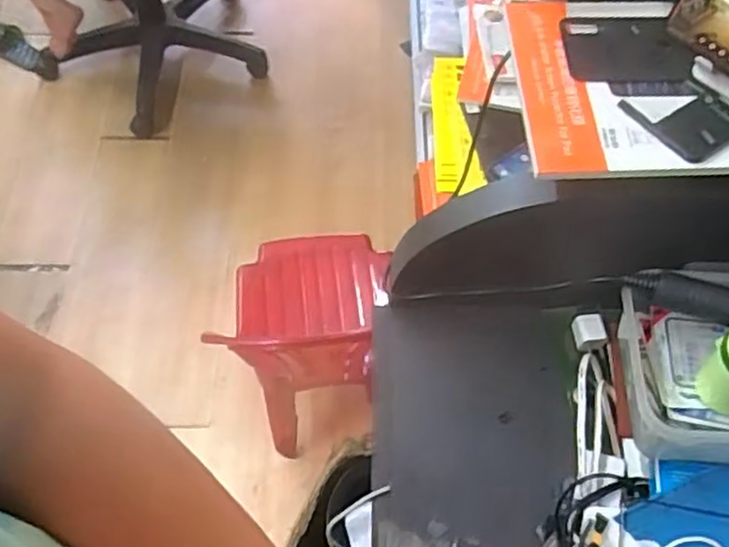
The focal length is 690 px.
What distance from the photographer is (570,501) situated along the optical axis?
0.612 meters

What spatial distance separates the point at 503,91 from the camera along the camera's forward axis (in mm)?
1083

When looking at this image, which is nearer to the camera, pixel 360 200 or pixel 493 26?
pixel 493 26

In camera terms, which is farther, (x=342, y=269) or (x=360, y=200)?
(x=360, y=200)

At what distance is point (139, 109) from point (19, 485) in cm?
172.0

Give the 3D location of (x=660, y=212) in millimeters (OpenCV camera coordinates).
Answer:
(262, -53, 608)

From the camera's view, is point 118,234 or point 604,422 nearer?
point 604,422

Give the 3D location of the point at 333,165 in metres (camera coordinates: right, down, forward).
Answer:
(-0.075, -0.267, 1.730)

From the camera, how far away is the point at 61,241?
177.5 cm

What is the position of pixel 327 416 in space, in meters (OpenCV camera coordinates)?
(-0.078, 0.302, 1.460)

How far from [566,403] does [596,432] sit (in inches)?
1.74

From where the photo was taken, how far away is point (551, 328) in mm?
710

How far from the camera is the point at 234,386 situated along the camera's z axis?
152.1 centimetres

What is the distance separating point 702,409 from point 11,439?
0.518 metres

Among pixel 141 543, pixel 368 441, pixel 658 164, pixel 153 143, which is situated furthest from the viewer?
pixel 153 143

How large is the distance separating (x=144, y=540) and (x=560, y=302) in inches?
19.42

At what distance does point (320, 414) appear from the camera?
145.6cm

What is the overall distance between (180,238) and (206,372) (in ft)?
1.347

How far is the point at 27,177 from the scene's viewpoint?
6.120 feet

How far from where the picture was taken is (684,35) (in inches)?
22.06

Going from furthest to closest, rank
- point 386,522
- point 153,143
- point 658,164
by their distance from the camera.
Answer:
point 153,143, point 386,522, point 658,164

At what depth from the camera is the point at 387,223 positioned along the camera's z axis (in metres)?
1.669

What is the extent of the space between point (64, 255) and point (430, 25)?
1.105 metres
